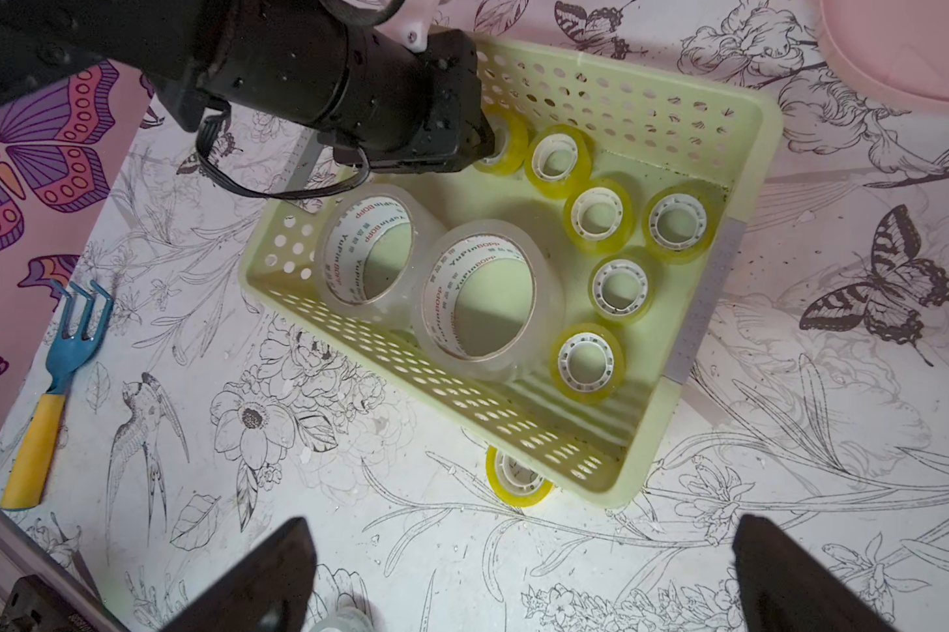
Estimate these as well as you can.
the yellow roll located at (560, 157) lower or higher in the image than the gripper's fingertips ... higher
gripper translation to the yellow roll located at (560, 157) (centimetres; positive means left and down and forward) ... [-2.5, -2.4, 29.1]
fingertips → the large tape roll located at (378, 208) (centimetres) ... 30.3
